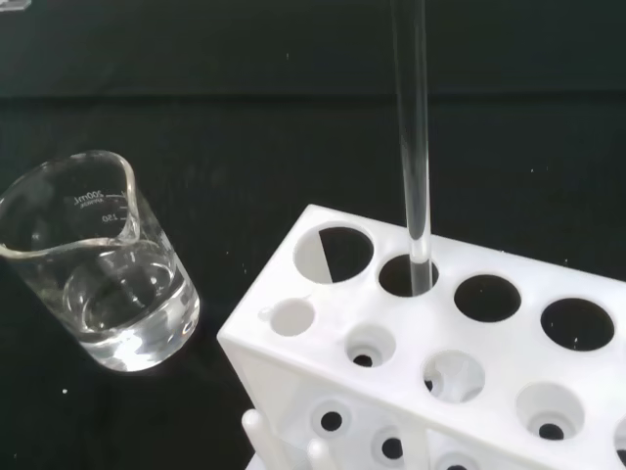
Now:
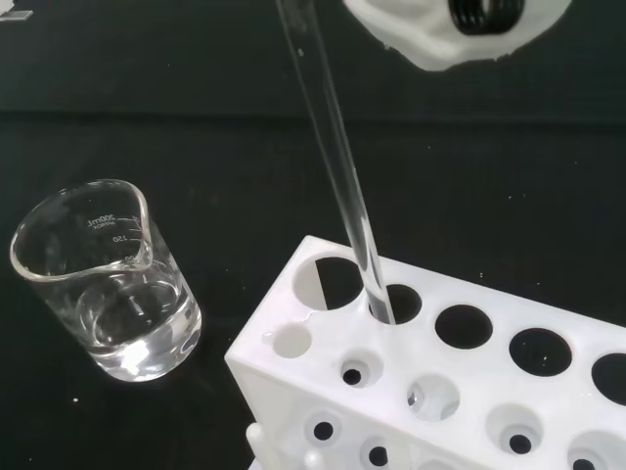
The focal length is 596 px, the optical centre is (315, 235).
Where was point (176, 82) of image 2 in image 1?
[176, 64]
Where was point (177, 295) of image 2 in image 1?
[171, 277]
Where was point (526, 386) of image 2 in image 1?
[562, 363]
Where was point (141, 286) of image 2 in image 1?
[133, 269]
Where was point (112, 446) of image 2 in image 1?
[104, 441]
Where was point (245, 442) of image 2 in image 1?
[243, 433]
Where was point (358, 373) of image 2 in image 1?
[367, 353]
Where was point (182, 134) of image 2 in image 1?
[182, 116]
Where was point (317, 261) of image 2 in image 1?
[321, 232]
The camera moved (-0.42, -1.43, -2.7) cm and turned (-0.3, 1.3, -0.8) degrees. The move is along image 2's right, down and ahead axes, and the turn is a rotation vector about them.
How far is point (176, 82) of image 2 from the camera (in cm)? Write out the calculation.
In image 1: (176, 64)
Lens distortion: small
With the camera's turn undone = (176, 64) rotated by (0.3, -1.3, 0.8) degrees = (164, 58)
Disparity in y = 58 - 82 = -24 px
Pixels from centre = 58 - 235 = -177 px
Depth = (focal length * move down - pixels from centre * move ahead) / disparity = (596 * (-1.43) - (-177) * (-2.7)) / (-24) = (-852.28 - 477.9) / (-24) = -1330.18 / (-24) = 55.4 cm
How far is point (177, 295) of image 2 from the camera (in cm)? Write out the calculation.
In image 1: (171, 277)
Lens distortion: small
With the camera's turn undone = (171, 277) rotated by (0.3, -1.3, 0.8) degrees = (156, 272)
Disparity in y = 272 - 295 = -23 px
Pixels from centre = 272 - 235 = 37 px
Depth = (focal length * move down - pixels from centre * move ahead) / disparity = (596 * (-1.43) - 37 * (-2.7)) / (-23) = (-852.28 - (-99.9)) / (-23) = -752.38 / (-23) = 32.7 cm
